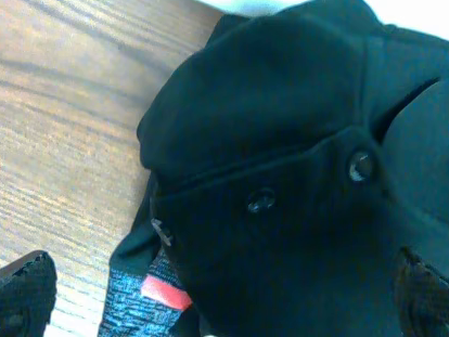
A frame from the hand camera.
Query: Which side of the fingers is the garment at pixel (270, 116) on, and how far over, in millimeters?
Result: About 28 mm to the right, I think.
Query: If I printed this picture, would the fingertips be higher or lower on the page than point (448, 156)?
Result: In the picture, the fingertips appear lower than point (448, 156).
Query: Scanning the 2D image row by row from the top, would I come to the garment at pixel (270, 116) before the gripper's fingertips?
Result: Yes.
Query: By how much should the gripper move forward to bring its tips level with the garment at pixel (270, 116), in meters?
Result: 0.092 m more.
